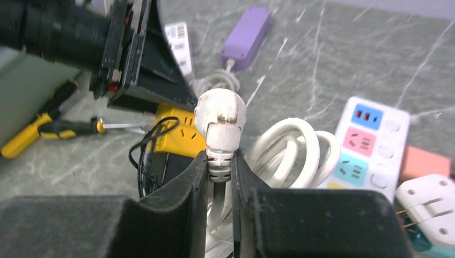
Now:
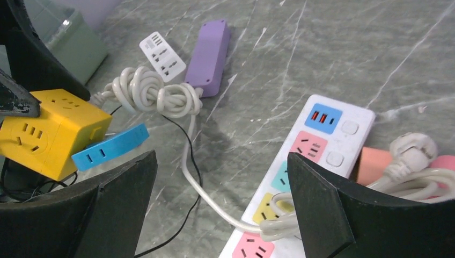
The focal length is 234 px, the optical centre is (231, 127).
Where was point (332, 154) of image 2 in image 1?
[383, 147]
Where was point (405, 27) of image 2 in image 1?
[408, 52]
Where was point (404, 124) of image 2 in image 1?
[426, 127]
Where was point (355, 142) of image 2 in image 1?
[400, 138]
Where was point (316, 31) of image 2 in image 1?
[335, 46]
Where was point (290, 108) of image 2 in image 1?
[324, 110]
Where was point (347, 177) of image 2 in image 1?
[400, 167]
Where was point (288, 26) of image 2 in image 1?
[308, 39]
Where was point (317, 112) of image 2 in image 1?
[360, 110]
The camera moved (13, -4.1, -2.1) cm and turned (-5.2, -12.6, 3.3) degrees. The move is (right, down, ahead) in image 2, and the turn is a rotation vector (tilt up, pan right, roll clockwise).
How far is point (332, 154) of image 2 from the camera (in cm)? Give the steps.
Match in image 1: (383, 147)
Lens distortion: small
With the camera's turn undone = (383, 147) rotated by (5.2, 12.6, -3.3) degrees = (470, 115)
Shift in x = 470 - 332 = 138 px
Pixels from centre = 470 - 231 = 239 px
Depth = (focal length * move right - pixels from centre * move ahead) / shift = (234 * 13 - 239 * (-2.1)) / 138 = (3042 - (-501.9)) / 138 = 3543.9 / 138 = 25.7 cm
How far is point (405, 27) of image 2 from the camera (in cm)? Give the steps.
Match in image 1: (408, 52)
Lens distortion: small
With the camera's turn undone = (408, 52) rotated by (5.2, 12.6, -3.3) degrees = (511, -8)
Shift in x = 511 - 405 = 106 px
Pixels from centre = 511 - 231 = 280 px
Depth = (focal length * move right - pixels from centre * move ahead) / shift = (234 * 13 - 280 * (-2.1)) / 106 = (3042 - (-588)) / 106 = 3630 / 106 = 34.2 cm
